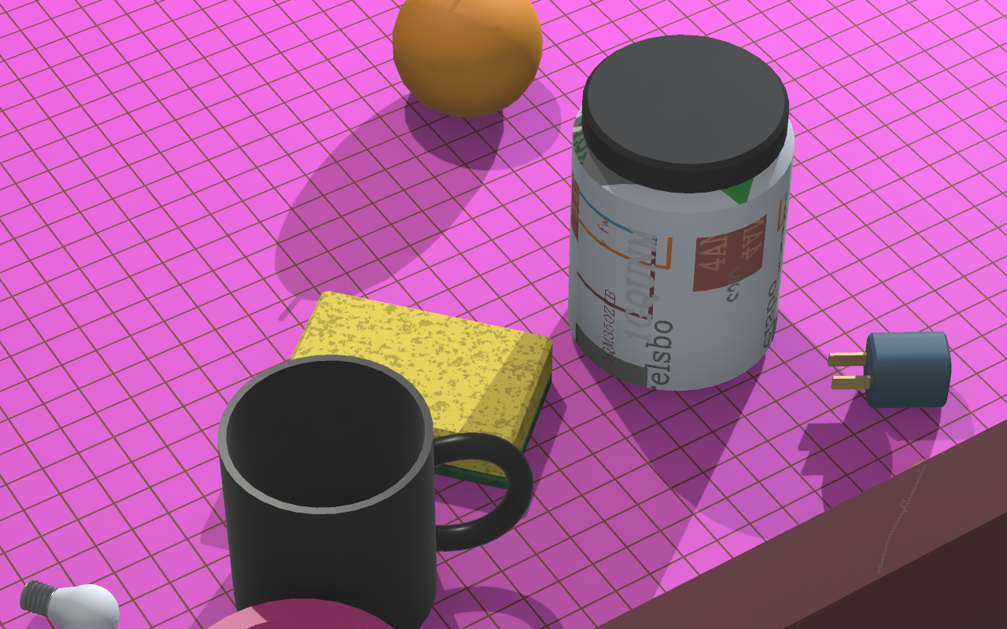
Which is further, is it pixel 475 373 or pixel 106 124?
pixel 106 124

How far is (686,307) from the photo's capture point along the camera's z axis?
1.08 meters

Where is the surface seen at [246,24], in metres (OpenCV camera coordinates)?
(-0.118, -0.133, 1.286)

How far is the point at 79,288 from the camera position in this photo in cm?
116.5

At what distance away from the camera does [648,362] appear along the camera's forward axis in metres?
1.11

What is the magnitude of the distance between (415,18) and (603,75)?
0.16 meters

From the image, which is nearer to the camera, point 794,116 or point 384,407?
point 384,407

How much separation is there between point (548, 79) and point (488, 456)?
29.9 cm

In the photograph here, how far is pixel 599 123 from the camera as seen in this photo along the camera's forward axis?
1053mm

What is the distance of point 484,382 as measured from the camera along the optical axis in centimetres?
109.2

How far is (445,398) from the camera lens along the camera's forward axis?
3.564 feet

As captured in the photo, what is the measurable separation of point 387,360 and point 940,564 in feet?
1.80

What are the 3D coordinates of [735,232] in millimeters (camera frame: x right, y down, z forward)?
(88, -31, 1060)

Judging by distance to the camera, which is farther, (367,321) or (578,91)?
(578,91)

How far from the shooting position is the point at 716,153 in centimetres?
104.1

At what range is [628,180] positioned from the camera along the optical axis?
1052 millimetres

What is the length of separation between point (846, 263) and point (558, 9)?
8.11 inches
